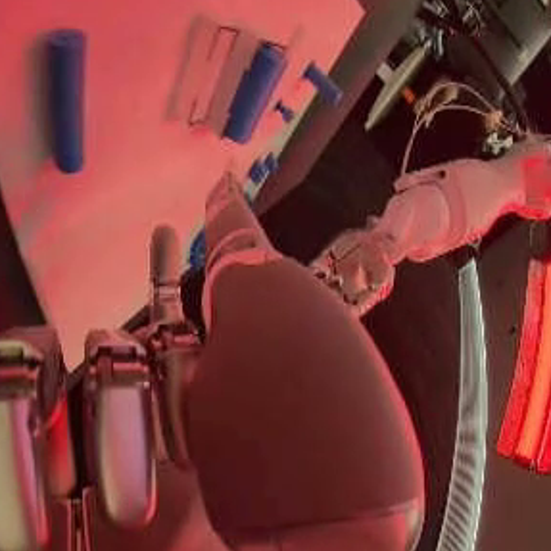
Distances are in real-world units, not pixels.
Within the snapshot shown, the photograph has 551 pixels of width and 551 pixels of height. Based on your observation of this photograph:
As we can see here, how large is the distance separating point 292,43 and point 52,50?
203 mm

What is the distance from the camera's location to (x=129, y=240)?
202mm

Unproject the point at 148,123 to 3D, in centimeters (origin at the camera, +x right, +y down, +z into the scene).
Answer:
(-7.4, -7.7, 13.7)

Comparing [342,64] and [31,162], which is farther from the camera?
[342,64]

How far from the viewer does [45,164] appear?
0.09 meters

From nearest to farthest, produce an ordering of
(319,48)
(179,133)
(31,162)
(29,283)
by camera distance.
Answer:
(31,162)
(29,283)
(179,133)
(319,48)

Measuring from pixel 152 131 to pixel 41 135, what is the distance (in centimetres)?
7.5

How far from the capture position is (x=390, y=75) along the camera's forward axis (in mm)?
1394

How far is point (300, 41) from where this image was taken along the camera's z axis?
212 millimetres

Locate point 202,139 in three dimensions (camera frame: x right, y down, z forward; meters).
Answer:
(-0.057, -0.092, 0.199)

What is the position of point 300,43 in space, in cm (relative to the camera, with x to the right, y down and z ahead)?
(3.2, -17.5, 21.4)

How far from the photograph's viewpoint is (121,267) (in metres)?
0.22

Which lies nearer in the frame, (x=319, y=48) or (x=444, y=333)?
(x=319, y=48)

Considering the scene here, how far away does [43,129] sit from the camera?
7.6 centimetres

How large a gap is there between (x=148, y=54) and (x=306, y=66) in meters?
0.20

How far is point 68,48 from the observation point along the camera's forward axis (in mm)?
57

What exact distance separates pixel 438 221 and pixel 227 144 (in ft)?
1.02

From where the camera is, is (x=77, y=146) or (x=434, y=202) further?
(x=434, y=202)

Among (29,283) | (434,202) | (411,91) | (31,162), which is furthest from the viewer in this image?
(411,91)

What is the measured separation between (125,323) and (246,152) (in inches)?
9.87

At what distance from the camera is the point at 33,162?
0.08m

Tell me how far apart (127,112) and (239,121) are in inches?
3.27

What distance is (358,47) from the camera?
36.0cm
